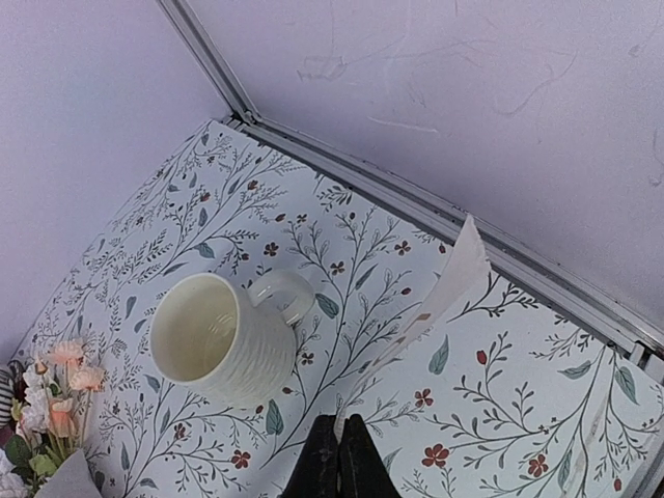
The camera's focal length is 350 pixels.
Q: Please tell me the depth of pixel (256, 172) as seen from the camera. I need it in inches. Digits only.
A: 17.1
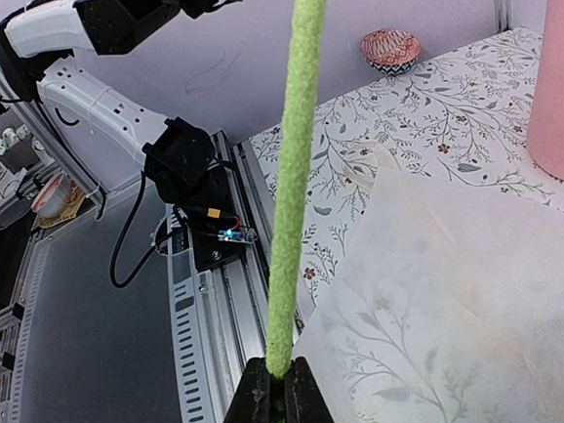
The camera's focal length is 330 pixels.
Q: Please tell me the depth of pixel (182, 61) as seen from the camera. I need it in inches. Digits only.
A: 20.9
